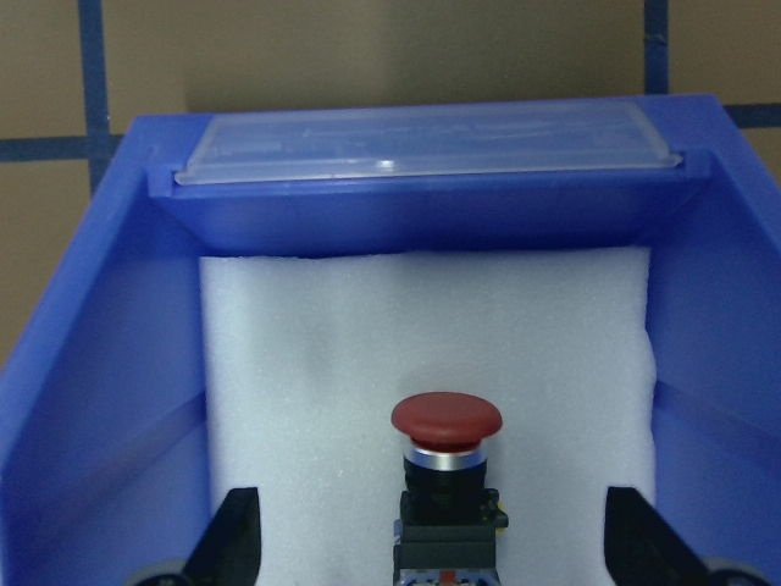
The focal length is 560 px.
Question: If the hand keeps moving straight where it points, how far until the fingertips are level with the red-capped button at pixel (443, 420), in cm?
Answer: 4 cm.

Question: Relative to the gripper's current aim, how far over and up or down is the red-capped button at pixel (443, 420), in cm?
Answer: 0 cm to the right; 1 cm up.

